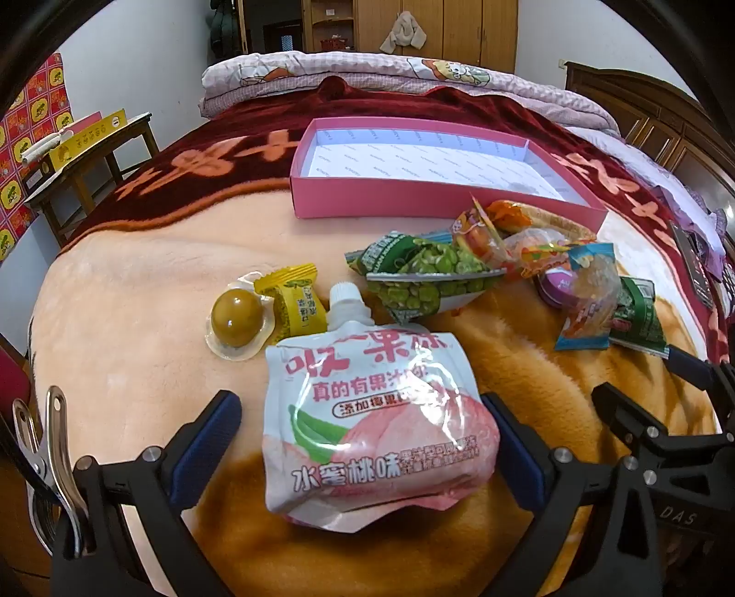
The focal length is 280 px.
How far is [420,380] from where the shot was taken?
0.084 meters

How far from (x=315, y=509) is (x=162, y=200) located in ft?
1.047

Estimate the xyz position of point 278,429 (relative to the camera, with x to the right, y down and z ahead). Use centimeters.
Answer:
(-2.2, 3.2, 7.2)

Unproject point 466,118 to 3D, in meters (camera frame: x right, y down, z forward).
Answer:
(0.237, -0.418, 0.461)

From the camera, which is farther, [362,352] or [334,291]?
[334,291]

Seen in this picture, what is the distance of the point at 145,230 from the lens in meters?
0.205

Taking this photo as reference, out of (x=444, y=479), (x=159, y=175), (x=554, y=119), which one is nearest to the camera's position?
(x=444, y=479)

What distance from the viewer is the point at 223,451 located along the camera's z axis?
8.7 cm

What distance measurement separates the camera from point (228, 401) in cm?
9.6

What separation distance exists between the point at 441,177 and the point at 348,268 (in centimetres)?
15.0

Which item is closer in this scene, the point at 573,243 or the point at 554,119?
the point at 573,243

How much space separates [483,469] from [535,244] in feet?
0.344

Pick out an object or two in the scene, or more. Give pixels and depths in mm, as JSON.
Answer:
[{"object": "peach jelly pouch", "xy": [372, 422], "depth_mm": 73}, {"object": "blanket", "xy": [138, 284], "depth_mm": 159}, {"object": "pink box", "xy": [441, 202], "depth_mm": 177}]

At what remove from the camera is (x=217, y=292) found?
148mm

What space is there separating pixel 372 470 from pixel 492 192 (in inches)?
7.29

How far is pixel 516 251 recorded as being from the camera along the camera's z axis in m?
0.115

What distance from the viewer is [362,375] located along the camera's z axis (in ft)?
0.276

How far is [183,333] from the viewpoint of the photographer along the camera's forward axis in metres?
0.132
